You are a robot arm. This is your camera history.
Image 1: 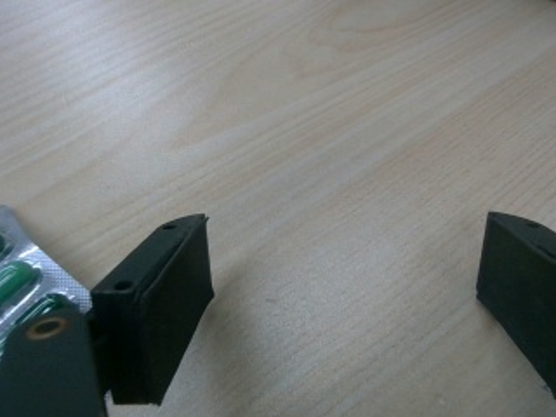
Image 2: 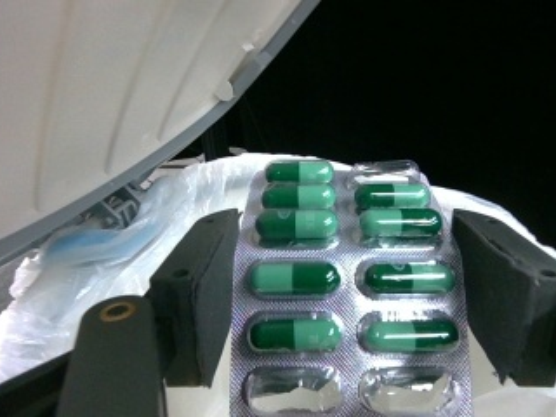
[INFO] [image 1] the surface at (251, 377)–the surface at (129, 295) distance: 5.1cm
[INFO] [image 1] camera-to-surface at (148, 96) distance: 16.2cm
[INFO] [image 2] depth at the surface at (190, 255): 7.8cm
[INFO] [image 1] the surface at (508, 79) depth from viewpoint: 14.0cm
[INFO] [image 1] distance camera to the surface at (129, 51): 17.9cm
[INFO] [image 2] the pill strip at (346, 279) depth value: 8.6cm
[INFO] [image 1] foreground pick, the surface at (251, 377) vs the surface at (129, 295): the surface at (129, 295)
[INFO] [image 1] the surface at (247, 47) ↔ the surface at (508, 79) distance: 11.0cm
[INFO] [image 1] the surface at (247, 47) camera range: 17.0cm
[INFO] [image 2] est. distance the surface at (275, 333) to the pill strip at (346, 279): 2.0cm
